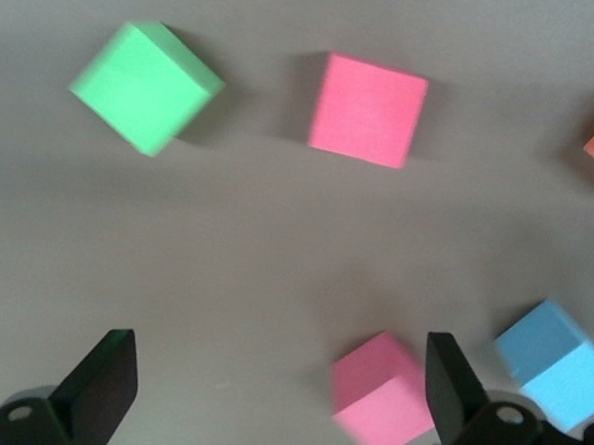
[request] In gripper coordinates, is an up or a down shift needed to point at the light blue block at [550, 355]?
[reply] In the gripper's own frame, the vertical direction toward the light blue block at [550, 355] is down.
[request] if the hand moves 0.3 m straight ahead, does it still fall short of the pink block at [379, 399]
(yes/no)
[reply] no
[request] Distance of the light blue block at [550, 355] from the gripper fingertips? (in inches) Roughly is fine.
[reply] The gap from the gripper tips to the light blue block at [550, 355] is around 12 in.
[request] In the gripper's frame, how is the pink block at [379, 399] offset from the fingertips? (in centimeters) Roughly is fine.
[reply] The TCP reaches the pink block at [379, 399] after a tool-frame translation of 6 cm to the right, 13 cm down and 21 cm forward.
